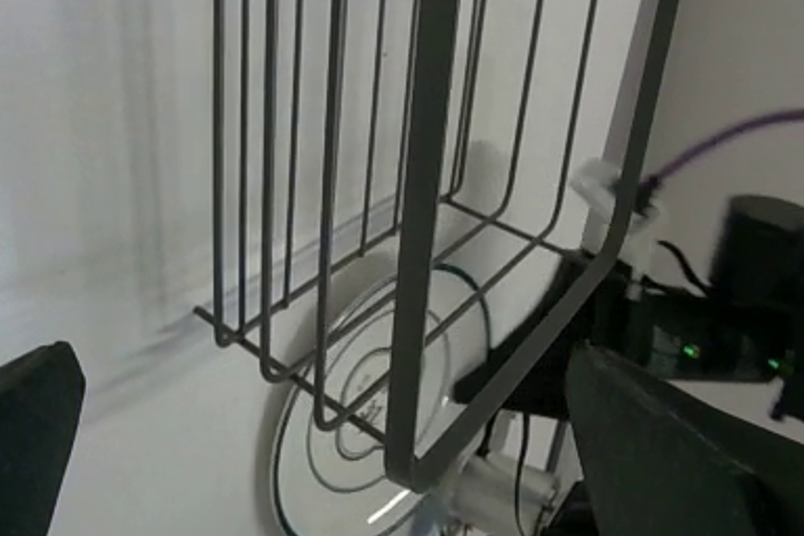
**How far is the rack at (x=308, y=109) laterally from where the fingertips are? Tell me briefly.**
Looks like 0.4 in left.

**how much further forward from the jaw tips to the rack
Tell me briefly.**
7.4 in forward.

**Quick check: fingertips to the plate at (x=336, y=499), along the approach axis, how far? Tell me briefly.**
About 4.9 in along the axis.

